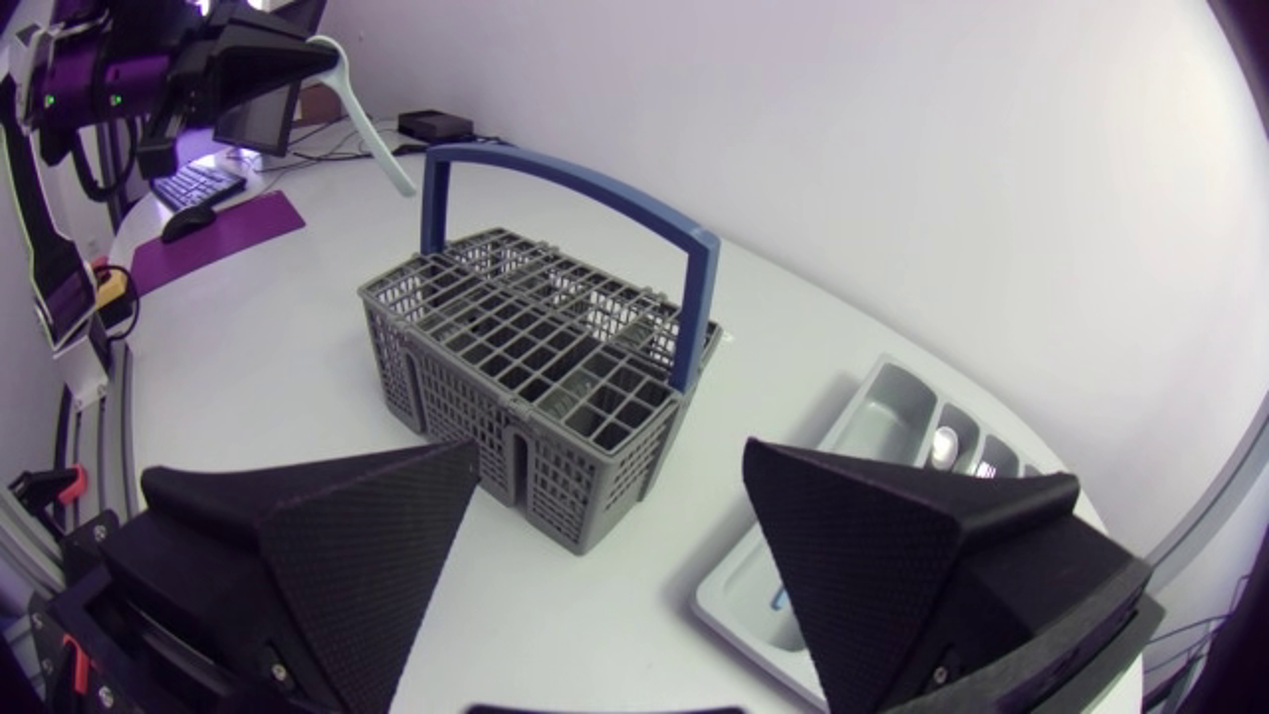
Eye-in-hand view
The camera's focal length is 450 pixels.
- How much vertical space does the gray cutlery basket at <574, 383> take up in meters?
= 0.159
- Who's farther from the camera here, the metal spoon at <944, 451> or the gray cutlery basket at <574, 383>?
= metal spoon
